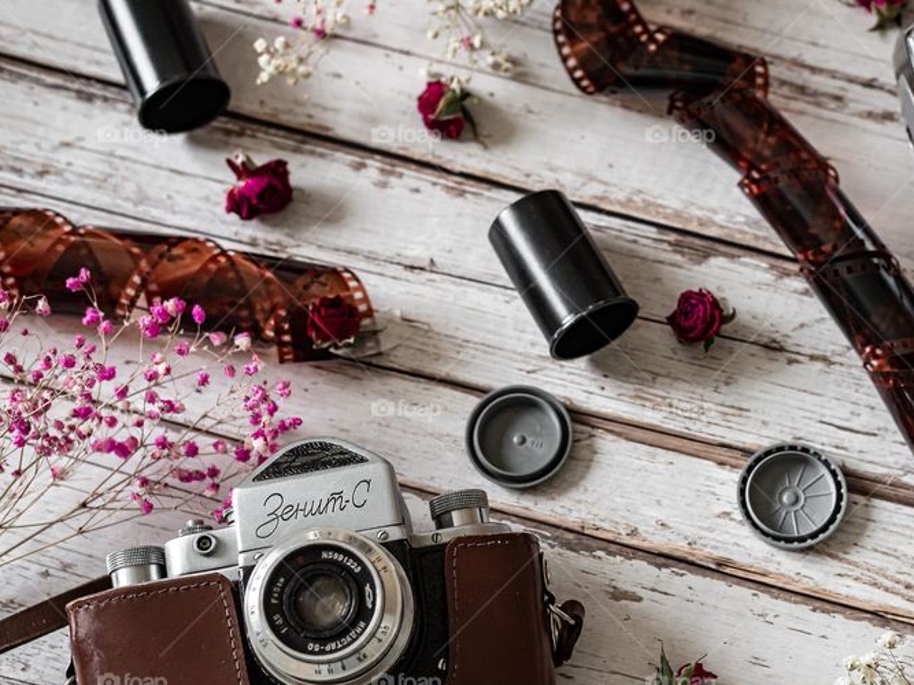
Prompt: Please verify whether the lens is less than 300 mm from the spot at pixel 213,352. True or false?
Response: False

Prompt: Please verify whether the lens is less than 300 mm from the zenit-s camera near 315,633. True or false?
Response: False

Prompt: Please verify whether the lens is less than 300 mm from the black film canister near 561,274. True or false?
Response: False

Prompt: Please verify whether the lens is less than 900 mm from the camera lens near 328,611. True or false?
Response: True

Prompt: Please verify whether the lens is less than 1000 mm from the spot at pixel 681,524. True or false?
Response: True

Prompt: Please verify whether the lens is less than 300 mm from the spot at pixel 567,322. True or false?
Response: False

